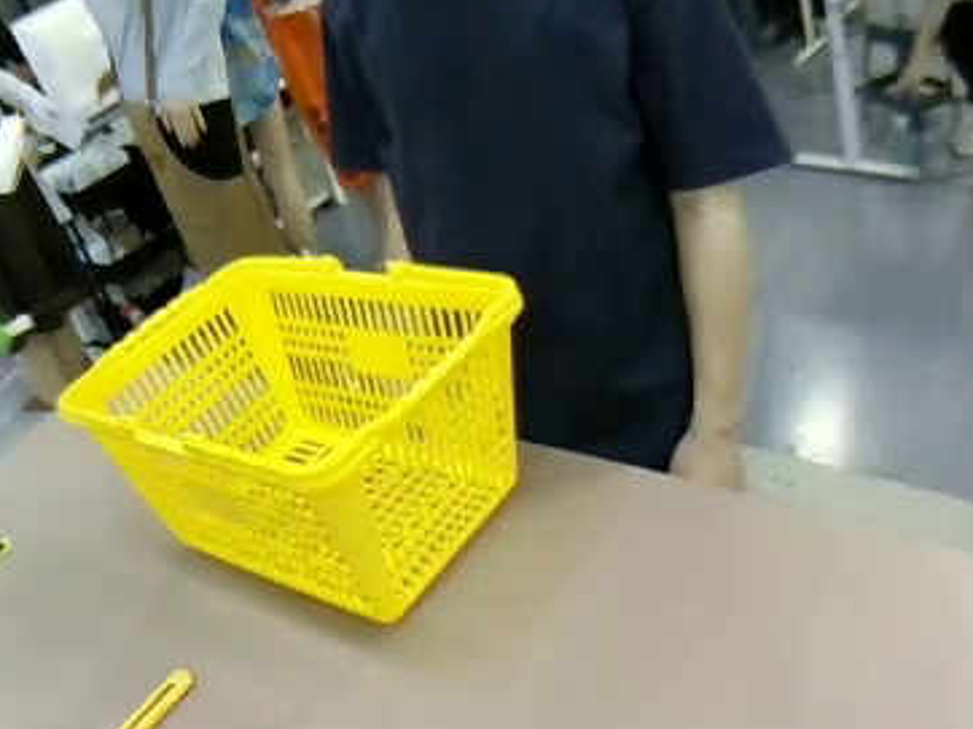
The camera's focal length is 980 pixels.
Query: How far does the camera sit from the basket? Tell me briefly.
Result: That's 0.995 m.
Query: I'm about to grab the basket. How wide is it? Tell me briefly.
Result: I'd estimate 0.382 m.
